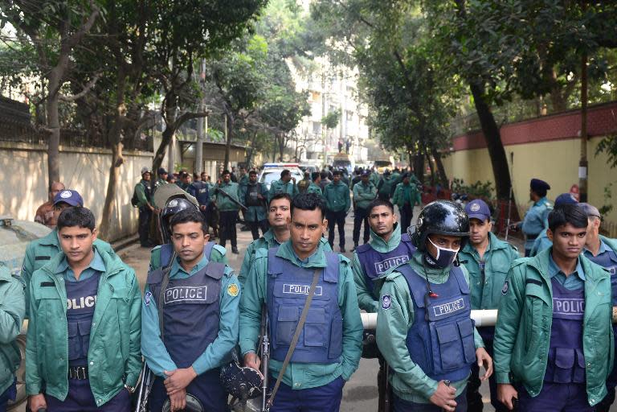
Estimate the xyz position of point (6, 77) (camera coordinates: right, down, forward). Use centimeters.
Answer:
(-545, -232, 1094)

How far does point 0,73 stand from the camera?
11055 mm

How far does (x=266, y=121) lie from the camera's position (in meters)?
39.5

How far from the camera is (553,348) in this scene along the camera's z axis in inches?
125

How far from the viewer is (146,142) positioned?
55.2 feet

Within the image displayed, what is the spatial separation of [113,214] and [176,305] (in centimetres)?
1114

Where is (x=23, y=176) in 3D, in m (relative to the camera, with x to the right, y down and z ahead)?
(-4.49, -0.46, 9.53)

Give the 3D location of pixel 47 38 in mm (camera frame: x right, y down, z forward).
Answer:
(-4026, -2587, 9344)

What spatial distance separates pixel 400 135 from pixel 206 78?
9.71m

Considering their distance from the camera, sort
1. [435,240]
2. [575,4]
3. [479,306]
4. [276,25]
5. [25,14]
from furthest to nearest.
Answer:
[276,25] → [575,4] → [25,14] → [479,306] → [435,240]

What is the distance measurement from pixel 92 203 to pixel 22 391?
8580mm

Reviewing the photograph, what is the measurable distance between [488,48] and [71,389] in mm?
8727

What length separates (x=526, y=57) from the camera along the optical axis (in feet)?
33.8

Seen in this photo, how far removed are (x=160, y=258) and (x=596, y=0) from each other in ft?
31.1

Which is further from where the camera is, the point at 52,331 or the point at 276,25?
the point at 276,25

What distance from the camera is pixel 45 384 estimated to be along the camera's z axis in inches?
125

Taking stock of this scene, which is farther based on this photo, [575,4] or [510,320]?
[575,4]

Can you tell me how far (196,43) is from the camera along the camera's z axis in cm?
1317

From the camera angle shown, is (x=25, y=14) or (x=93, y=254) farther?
(x=25, y=14)

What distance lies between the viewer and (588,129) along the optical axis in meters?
13.3

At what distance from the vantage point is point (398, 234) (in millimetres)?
4586

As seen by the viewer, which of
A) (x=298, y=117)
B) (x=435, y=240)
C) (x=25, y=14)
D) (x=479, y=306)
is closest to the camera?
(x=435, y=240)

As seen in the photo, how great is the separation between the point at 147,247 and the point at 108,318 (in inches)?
423
